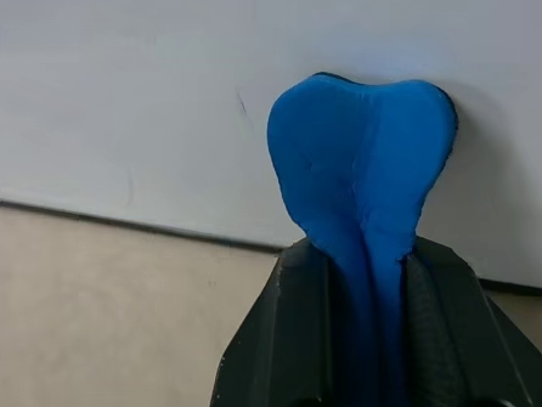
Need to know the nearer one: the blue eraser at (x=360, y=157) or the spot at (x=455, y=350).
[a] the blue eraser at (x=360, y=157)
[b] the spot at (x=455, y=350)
[b] the spot at (x=455, y=350)

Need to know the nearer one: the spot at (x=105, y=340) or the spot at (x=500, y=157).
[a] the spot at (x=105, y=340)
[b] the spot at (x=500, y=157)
[b] the spot at (x=500, y=157)

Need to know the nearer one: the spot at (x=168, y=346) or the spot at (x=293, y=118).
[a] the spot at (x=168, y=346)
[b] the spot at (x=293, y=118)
[b] the spot at (x=293, y=118)

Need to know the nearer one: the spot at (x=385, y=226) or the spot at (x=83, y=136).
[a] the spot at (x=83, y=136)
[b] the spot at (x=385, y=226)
[b] the spot at (x=385, y=226)

